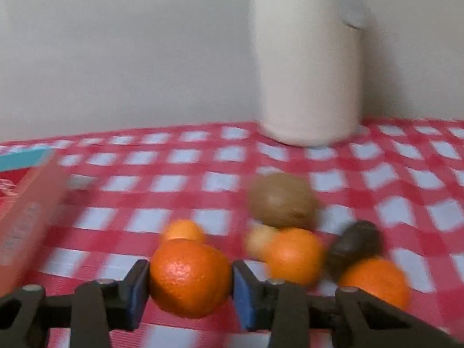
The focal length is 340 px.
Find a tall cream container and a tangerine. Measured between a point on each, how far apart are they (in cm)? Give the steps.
Tall cream container: pixel (307, 4), depth ≈ 27.9 cm
Tangerine: pixel (190, 275), depth ≈ 11.9 cm
Offset across the image ≈ 24.2 cm
Depth offset = 27.9 - 11.9 = 16.0 cm
Straight-line distance = sqrt(offset across the image^2 + depth offset^2) = sqrt(24.2^2 + 16.0^2) = 29.0 cm
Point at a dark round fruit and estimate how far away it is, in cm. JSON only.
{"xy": [359, 243], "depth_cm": 17.3}
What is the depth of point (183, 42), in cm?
46.1
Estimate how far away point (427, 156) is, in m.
0.301
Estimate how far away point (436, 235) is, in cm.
20.7
